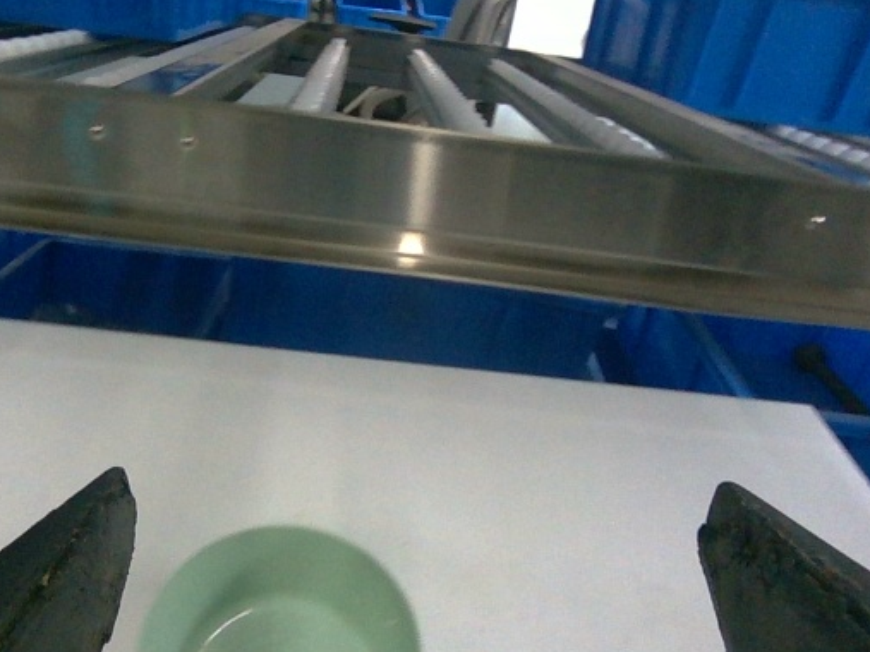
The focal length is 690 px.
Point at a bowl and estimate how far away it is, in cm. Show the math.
Pixel: (277, 639)
Edges: (143, 631), (417, 631)
Size in the image = 417 - 143 = 274 px
True size ≈ 12.2 cm
Depth = focal length * true size / size in the image = 690 * 12.2 / 274 = 30.7 cm
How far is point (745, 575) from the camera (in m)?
0.09
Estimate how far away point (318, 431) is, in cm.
46.2
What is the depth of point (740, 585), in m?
0.09
